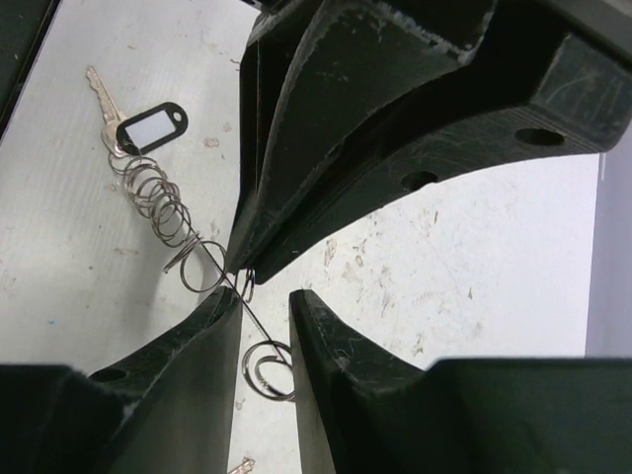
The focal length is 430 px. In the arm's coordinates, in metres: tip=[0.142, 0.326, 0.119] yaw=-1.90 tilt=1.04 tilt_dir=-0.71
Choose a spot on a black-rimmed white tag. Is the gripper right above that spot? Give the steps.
Black-rimmed white tag: pixel (150, 128)
Going straight down, the gripper lands at: (152, 276)
Offset right in the picture ≈ -0.003 m
Offset up in the picture ≈ 0.089 m
Picture right, in the arm's axes = (cos(yaw), sin(yaw)) = (cos(-1.90), sin(-1.90)) = (-0.323, -0.946)
Picture up, in the arm's axes = (-sin(yaw), cos(yaw)) = (0.946, -0.323)
Move = offset right × picture right + offset up × picture up = -0.003 × (-0.323, -0.946) + 0.089 × (0.946, -0.323) = (0.085, -0.026) m
New position = tip + move = (0.142, 0.326) + (0.085, -0.026) = (0.227, 0.300) m
Distance to move = √(0.085² + (-0.026)²) = 0.089 m
Lined up (within 0.02 m)? 0.089 ≥ 0.02, so no
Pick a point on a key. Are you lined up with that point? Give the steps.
Key: pixel (100, 97)
Going straight down, the gripper lands at: (152, 276)
Offset right in the picture ≈ -0.033 m
Offset up in the picture ≈ 0.102 m
Picture right, in the arm's axes = (cos(yaw), sin(yaw)) = (cos(-1.90), sin(-1.90)) = (-0.323, -0.946)
Picture up, in the arm's axes = (-sin(yaw), cos(yaw)) = (0.946, -0.323)
Move = offset right × picture right + offset up × picture up = -0.033 × (-0.323, -0.946) + 0.102 × (0.946, -0.323) = (0.107, -0.002) m
New position = tip + move = (0.142, 0.326) + (0.107, -0.002) = (0.249, 0.324) m
Distance to move = √(0.107² + (-0.002)²) = 0.107 m
Lined up (within 0.02 m)? 0.107 ≥ 0.02, so no
